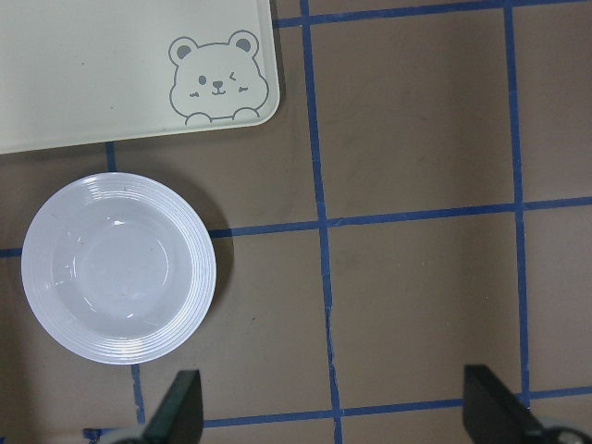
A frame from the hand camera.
The span of the plate at (117, 265) from edge to edge is 9 inches.
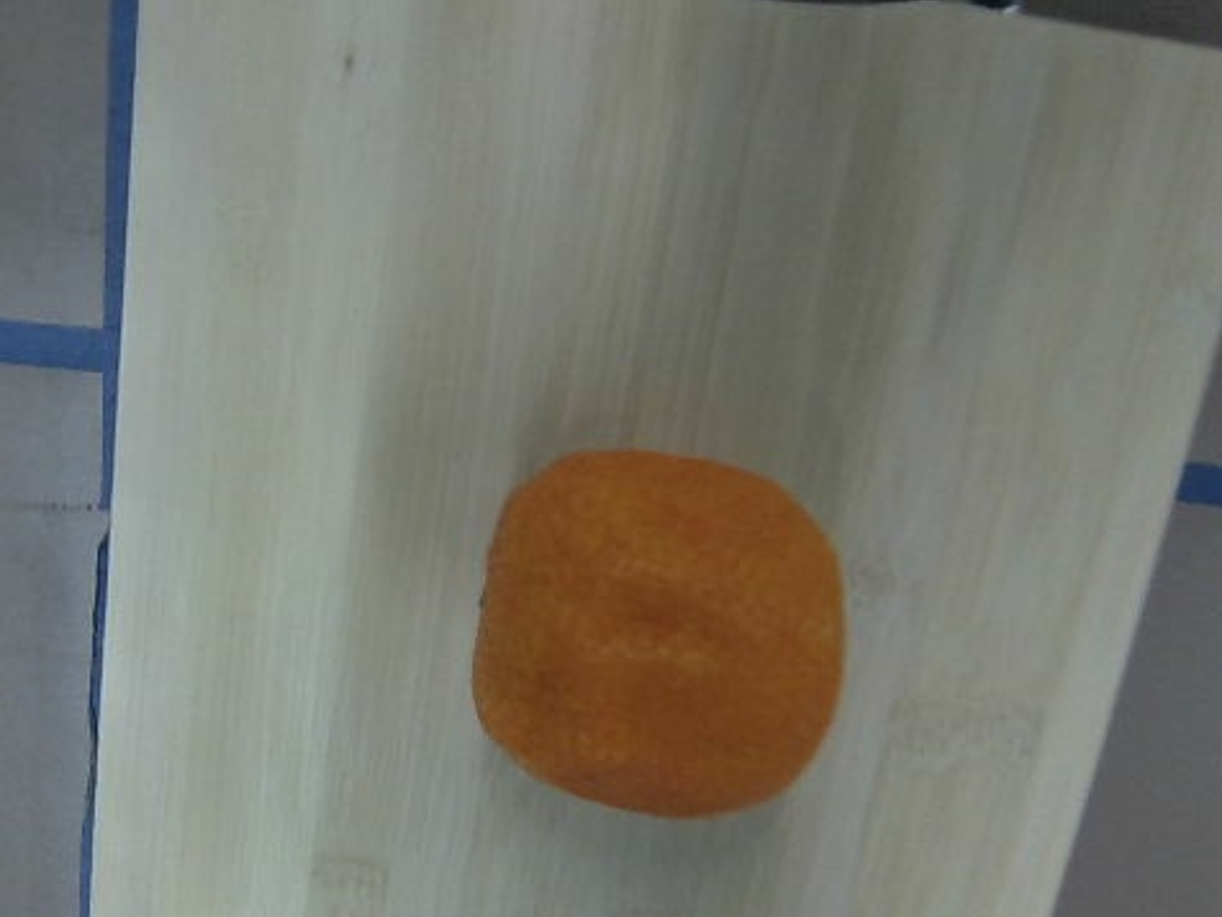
The span of the orange at (661, 638) from edge to edge is 2 inches.
